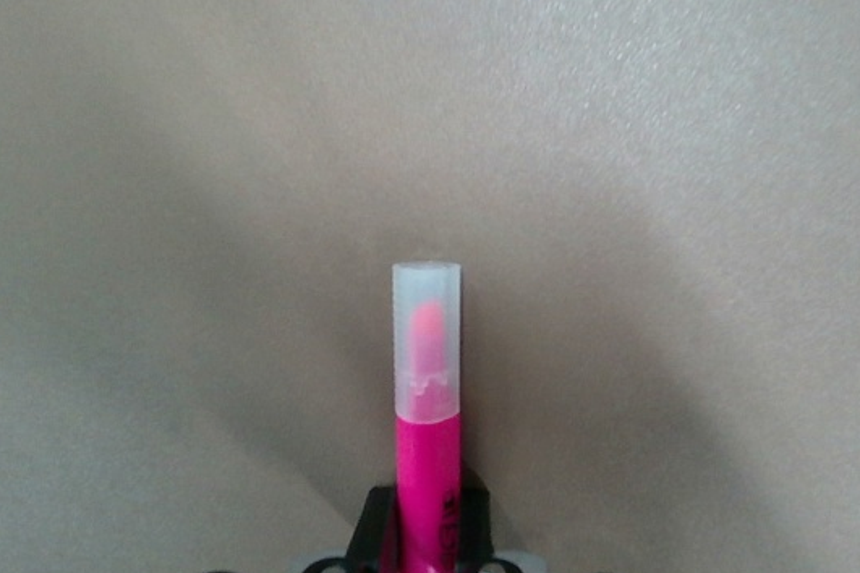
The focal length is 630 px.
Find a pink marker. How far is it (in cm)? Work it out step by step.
Location: (426, 287)
Edge pixels: (397, 467), (458, 466)
Apparent size = √((458 - 397)² + (467 - 466)²) = 61 px
True size ≈ 1.4 cm
Distance = focal length · true size / apparent size = 630 · 1.4 / 61 = 14.5 cm
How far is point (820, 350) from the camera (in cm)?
13.9
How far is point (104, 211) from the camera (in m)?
0.158
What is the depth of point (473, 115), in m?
0.141
